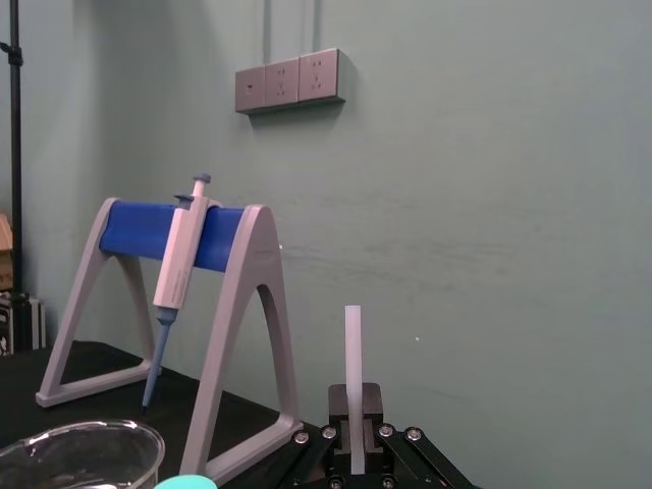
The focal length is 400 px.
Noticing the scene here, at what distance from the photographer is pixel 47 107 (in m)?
1.458

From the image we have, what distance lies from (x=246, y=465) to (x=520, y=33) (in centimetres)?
68.9

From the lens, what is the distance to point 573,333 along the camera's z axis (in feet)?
1.901

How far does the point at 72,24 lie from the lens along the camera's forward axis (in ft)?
4.345

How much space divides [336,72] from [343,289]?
41.1cm

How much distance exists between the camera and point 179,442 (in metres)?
0.455

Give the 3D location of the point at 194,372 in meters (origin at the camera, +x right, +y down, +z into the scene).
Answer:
(-0.356, 0.318, 1.046)

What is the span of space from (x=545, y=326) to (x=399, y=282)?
0.793 feet

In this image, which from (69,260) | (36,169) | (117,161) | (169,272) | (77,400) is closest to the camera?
(169,272)

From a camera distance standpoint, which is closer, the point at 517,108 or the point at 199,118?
the point at 517,108

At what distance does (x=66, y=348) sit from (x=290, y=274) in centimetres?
43.4

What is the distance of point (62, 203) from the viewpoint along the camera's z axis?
56.28 inches

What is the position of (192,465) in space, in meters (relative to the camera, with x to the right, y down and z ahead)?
(-0.126, 0.195, 0.362)

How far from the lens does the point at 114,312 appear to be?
4.189 ft

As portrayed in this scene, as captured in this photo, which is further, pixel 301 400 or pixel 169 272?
pixel 301 400

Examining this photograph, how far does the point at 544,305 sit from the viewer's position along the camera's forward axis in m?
0.599

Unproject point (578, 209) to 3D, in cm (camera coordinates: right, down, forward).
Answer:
(35.5, -6.0, 57.0)

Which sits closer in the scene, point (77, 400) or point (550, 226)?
point (77, 400)

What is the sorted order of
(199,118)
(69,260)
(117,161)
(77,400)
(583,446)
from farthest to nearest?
(69,260), (117,161), (199,118), (583,446), (77,400)

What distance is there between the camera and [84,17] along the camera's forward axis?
1285mm

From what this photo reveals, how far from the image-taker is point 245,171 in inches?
36.44

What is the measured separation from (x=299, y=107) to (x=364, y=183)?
0.225 metres

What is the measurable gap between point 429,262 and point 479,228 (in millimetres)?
101
